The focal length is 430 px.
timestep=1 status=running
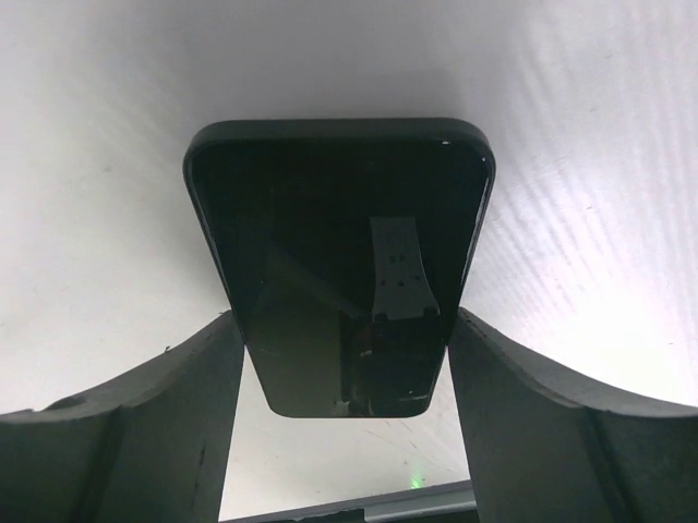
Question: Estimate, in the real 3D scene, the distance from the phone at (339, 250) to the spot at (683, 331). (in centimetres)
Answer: 12.6 centimetres

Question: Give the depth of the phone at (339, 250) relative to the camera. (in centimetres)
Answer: 11.8 centimetres

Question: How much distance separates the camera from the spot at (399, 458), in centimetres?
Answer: 24.0 centimetres

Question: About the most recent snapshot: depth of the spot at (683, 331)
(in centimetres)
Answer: 14.8 centimetres

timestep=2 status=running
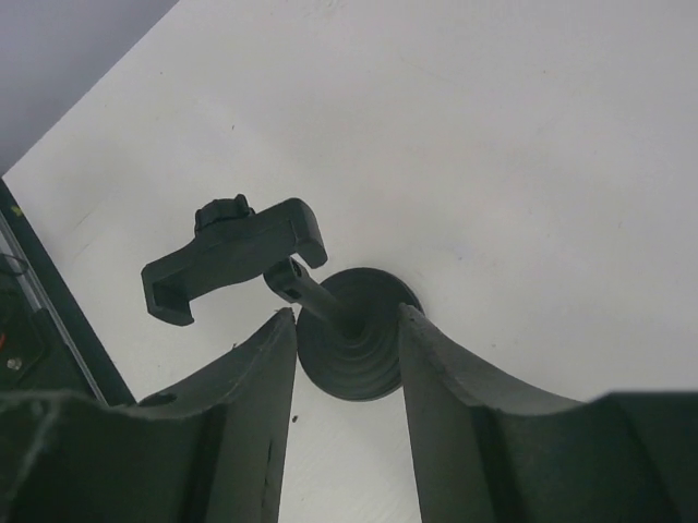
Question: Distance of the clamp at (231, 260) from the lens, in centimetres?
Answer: 18.0 centimetres

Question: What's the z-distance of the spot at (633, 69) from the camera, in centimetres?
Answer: 37.5 centimetres

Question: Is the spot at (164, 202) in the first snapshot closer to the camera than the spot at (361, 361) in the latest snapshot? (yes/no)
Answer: yes

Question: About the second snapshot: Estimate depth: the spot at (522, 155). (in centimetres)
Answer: 37.7 centimetres

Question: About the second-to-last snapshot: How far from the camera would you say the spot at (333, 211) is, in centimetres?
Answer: 10.9 centimetres

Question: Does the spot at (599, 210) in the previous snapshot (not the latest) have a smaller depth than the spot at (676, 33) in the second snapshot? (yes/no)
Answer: yes

